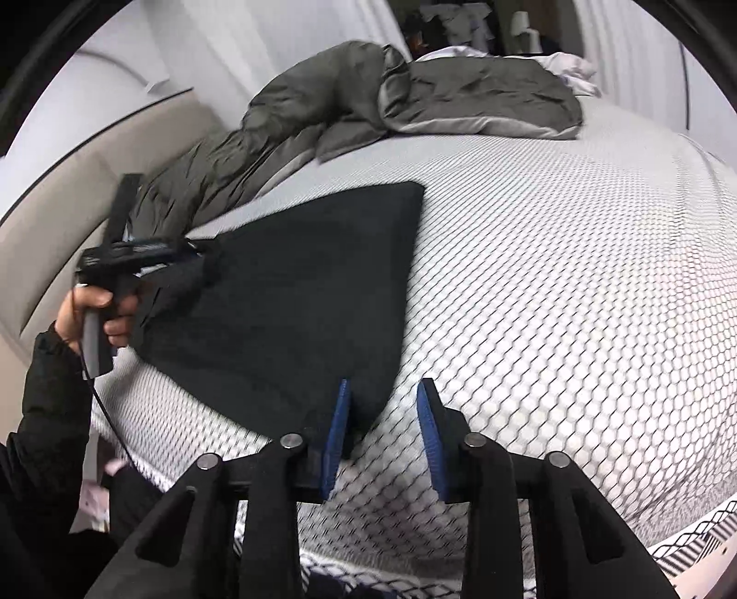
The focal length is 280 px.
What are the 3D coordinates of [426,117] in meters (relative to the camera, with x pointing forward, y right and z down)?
(0.558, 0.112, -0.475)

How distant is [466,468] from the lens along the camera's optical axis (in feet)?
0.22

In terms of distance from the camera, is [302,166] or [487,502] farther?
[302,166]

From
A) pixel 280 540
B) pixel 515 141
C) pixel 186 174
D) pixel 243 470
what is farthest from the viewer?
pixel 186 174

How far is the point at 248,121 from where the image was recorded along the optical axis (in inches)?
28.37

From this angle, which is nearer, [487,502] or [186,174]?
[487,502]

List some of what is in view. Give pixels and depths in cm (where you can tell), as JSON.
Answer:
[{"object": "bed", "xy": [576, 277]}, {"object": "grey duvet", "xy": [415, 102], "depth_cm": 62.2}]

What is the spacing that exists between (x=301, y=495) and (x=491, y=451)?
0.174 ft

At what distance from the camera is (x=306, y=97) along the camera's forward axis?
685mm

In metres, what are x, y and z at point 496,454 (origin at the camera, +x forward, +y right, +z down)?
(0.067, 0.032, 0.039)

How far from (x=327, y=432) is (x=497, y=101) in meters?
0.74

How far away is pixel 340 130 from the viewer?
67.6 cm

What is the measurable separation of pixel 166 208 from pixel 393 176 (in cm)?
90.2

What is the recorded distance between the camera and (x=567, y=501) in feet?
0.15

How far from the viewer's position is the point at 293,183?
0.62 metres

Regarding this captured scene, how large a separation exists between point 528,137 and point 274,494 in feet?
2.07

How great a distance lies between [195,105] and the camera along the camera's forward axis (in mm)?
1321

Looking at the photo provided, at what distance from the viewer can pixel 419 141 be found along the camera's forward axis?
0.55 metres
